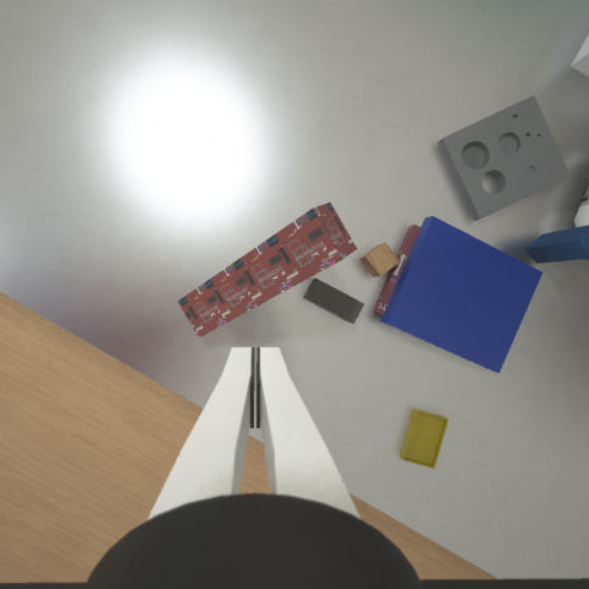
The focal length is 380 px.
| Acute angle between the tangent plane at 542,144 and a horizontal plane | 0 deg |
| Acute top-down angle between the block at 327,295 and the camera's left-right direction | 28 deg |
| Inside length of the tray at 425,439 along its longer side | 7.0 cm |
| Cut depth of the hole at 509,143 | 0.8 cm |
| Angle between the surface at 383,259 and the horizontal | 0 deg |
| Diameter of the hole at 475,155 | 4.0 cm |
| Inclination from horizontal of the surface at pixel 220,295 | 39 deg |
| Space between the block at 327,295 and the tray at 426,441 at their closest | 15.7 cm |
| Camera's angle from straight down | 6 deg |
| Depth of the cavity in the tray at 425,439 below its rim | 0.8 cm |
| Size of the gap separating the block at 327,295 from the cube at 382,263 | 4.3 cm |
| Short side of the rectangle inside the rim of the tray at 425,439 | 4.5 cm |
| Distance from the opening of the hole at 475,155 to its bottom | 1.1 cm |
